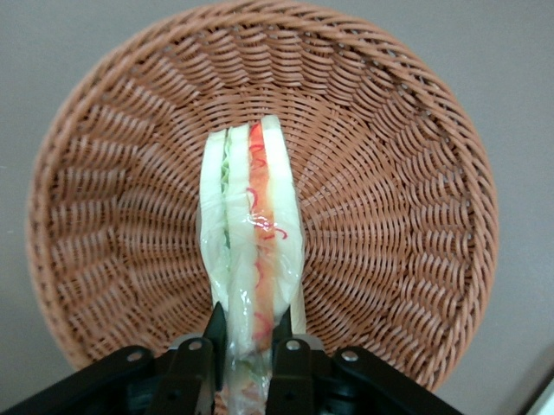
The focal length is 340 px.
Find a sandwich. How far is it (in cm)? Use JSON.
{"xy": [252, 234], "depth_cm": 15.7}
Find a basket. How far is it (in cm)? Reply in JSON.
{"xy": [398, 217], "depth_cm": 24.6}
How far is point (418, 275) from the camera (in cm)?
24.3
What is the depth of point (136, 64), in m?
0.197
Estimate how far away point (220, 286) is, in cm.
15.3
